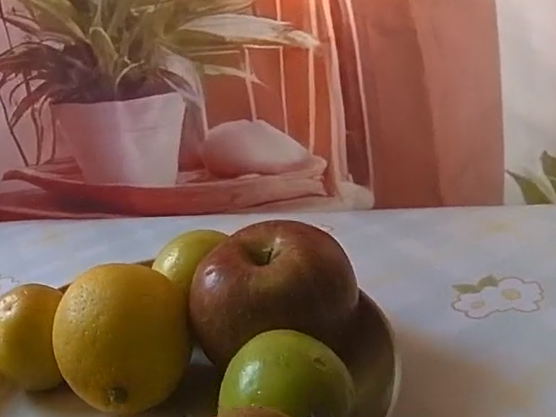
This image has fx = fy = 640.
Q: Calling sorted(objects, key=lambda o: o.y) on pixel coordinates with y pointing down, which is last, the red apple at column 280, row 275 or the green fruit at column 294, row 375?
A: the green fruit
Q: Which is safer from a crop that removes the bottom part of the photo, the green fruit at column 294, row 375 or the red apple?
A: the red apple
